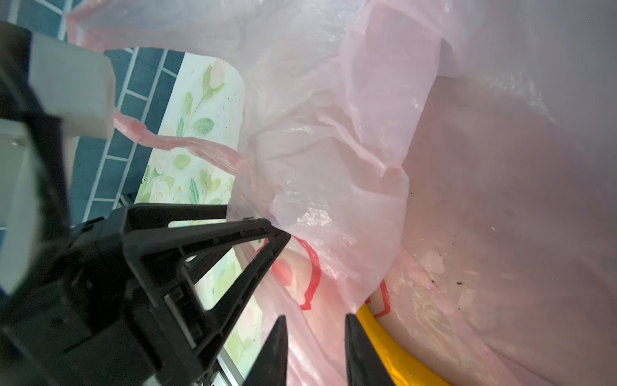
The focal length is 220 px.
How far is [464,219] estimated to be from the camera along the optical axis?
0.563ft

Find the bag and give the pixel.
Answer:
(333, 133)

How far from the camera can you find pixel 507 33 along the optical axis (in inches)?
6.51

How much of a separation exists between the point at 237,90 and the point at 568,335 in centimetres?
41.2

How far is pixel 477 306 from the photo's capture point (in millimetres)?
165

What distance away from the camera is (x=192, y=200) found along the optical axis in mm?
368

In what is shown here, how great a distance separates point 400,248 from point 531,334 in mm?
98

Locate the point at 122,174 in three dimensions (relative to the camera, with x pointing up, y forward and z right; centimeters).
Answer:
(5.4, 47.1, -41.6)

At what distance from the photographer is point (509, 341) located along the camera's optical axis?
15.4 centimetres

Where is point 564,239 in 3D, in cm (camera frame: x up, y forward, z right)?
(-2.4, 14.4, 16.7)

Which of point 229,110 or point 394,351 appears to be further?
point 229,110

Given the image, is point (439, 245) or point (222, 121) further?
point (222, 121)

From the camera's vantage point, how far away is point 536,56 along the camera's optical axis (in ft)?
0.513

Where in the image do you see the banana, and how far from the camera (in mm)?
(400, 357), 177 mm

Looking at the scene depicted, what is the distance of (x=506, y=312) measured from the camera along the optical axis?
15.6cm

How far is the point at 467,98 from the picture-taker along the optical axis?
176mm

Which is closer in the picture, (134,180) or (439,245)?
(439,245)

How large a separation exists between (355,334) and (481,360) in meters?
0.150

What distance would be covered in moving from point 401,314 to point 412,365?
1.36 inches
